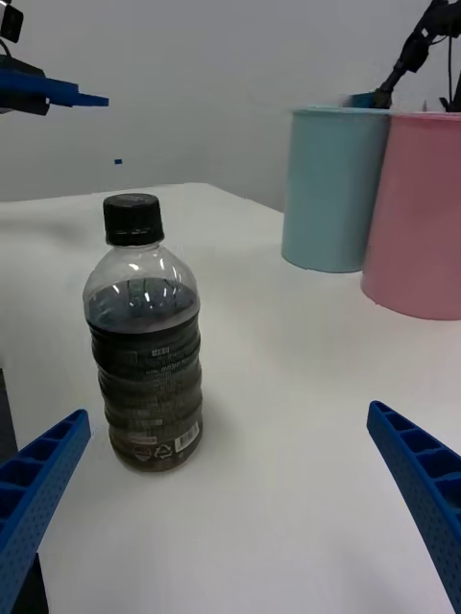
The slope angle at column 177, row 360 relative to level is 83 deg.
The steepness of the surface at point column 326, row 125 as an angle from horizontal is 85 deg.
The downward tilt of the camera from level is 29 deg.
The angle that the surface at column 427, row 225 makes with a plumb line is 1 deg.
